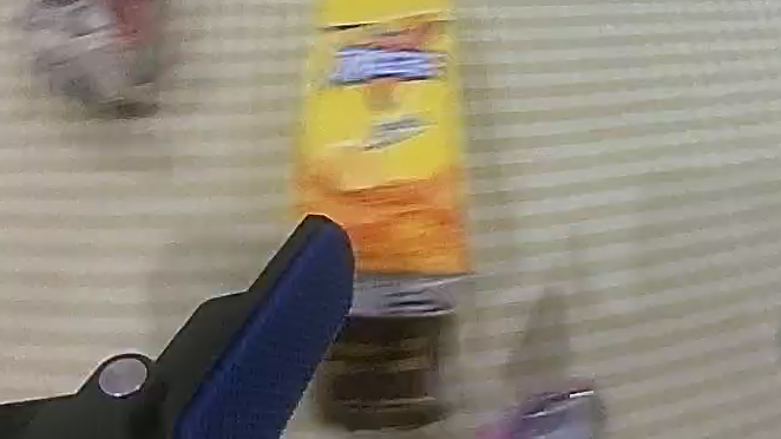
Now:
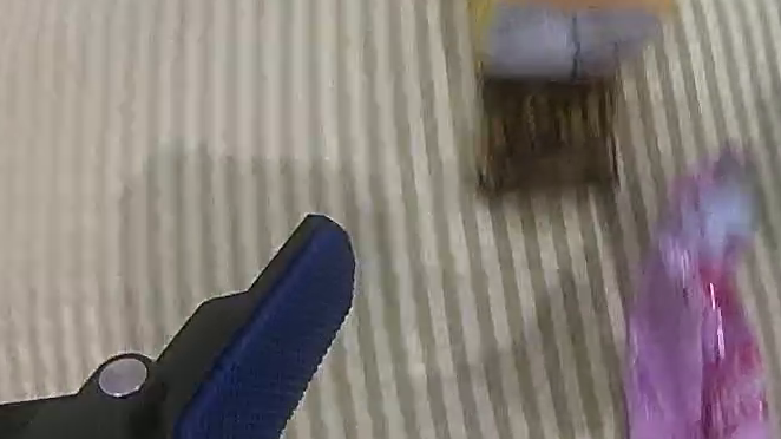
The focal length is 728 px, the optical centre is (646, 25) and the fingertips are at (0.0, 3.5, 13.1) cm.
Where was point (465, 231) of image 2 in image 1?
out of view
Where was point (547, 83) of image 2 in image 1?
[378, 320]
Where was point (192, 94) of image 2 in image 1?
[74, 317]
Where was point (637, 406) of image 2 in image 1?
out of view
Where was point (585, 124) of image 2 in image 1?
[414, 357]
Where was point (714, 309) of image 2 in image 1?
out of view
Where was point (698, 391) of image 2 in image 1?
out of view
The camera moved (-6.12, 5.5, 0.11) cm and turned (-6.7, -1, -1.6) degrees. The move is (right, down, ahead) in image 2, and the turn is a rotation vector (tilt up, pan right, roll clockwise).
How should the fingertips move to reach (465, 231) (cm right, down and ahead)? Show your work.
In image 1: out of view, so can't triangulate
Depth by eye ≈ 23.3 cm
Right of the camera ≈ -6.1 cm
Down from the camera ≈ 6.9 cm
From the fingertips = (right, down, depth) - fingertips = (-6.1, 6.9, 23.3) - (0.0, 3.5, 13.1) = (-6.1, 3.4, 10.2) cm
Between the fingers? no
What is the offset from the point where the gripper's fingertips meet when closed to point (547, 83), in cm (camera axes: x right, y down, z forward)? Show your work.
In image 1: (378, 320)
Lens distortion: too large to triangulate
Depth by eye ≈ 24.1 cm
Right of the camera = (x - centre x) * depth / focal length = (547 - 646) * 24.1 / 728 = -3.3 cm
Down from the camera = (y - centre y) * depth / focal length = (83 - 25) * 24.1 / 728 = 1.9 cm
From the fingertips = (right, down, depth) - fingertips = (-3.3, 1.9, 24.1) - (0.0, 3.5, 13.1) = (-3.3, -1.6, 11.0) cm
Between the fingers? no
